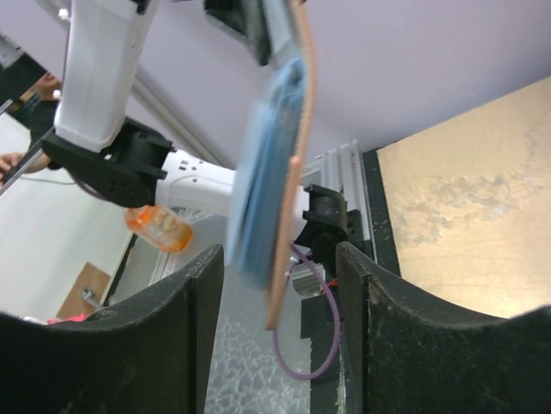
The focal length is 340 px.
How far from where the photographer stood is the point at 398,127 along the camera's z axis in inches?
27.09

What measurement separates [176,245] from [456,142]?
0.661 metres

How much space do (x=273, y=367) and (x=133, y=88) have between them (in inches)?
21.84

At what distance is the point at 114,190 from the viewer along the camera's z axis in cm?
39.8

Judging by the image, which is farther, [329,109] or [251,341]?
[329,109]

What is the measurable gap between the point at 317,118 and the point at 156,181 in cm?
40.0

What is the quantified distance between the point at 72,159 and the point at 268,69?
0.385m

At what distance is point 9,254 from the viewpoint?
7.184ft

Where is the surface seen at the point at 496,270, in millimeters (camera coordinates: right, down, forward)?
(273, 75, 425)

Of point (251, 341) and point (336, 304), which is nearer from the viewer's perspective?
point (336, 304)

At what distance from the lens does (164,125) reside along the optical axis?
0.692 m

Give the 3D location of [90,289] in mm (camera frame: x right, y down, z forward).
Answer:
(-1439, 587, 2532)

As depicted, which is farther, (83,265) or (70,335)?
(83,265)

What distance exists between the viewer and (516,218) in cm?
44.8

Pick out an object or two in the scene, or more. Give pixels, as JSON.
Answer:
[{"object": "holder", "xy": [275, 164]}]

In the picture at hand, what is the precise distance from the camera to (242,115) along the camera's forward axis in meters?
0.699

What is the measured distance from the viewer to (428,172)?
58.1 centimetres

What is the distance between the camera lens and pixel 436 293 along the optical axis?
1.478ft
